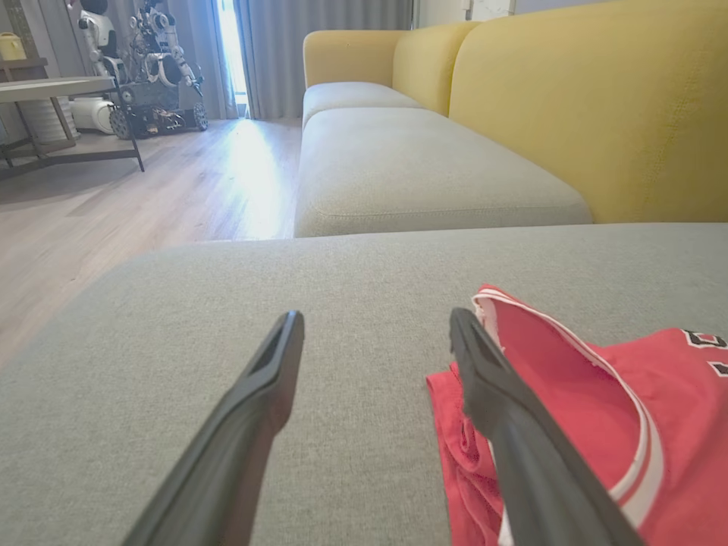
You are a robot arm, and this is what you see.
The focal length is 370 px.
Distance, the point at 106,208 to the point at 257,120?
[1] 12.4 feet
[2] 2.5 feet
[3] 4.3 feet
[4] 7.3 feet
4
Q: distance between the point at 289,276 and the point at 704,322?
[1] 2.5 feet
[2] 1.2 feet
2
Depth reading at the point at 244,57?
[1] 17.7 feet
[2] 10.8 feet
2
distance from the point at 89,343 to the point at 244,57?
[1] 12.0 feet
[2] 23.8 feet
1
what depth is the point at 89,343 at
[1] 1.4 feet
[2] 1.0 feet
2
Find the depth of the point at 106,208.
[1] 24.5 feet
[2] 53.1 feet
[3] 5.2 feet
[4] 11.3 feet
3
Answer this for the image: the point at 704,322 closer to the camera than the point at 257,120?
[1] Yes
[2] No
1
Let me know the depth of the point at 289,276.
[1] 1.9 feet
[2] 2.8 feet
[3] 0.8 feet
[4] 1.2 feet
4
